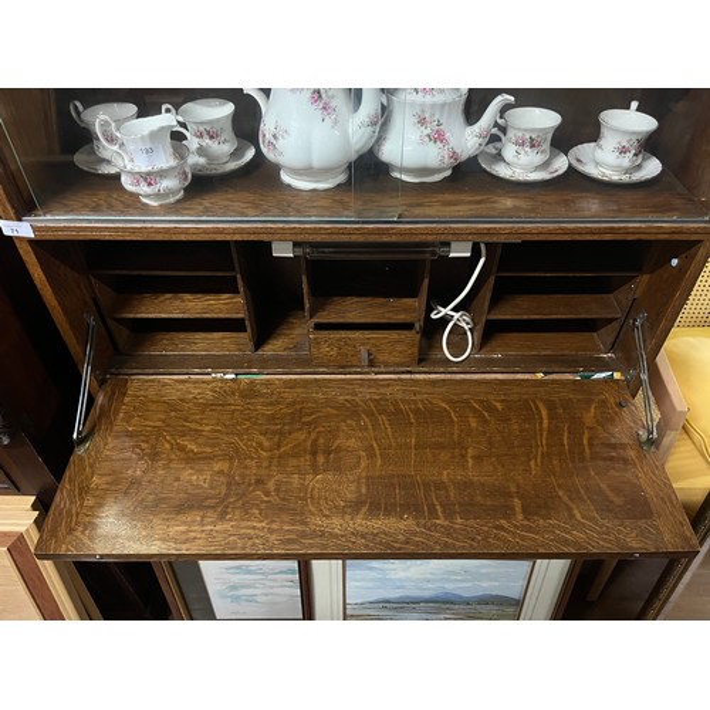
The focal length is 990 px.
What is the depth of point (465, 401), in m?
1.613
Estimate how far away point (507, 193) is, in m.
1.455
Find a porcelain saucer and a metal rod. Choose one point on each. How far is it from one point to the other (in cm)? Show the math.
Porcelain saucer: at (594, 171), depth: about 147.4 cm
Metal rod: at (85, 384), depth: about 156.5 cm
Difference across the image: about 84.3 cm
Depth difference = 156.5 - 147.4 = 9.1 cm
Distance = sqrt(difference across the image^2 + depth difference^2) = sqrt(84.3^2 + 9.1^2) = 84.8 cm
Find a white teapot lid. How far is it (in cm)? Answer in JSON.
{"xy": [428, 94], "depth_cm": 137.3}
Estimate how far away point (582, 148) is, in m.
1.495
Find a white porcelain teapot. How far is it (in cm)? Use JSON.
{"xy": [430, 131], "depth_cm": 140.7}
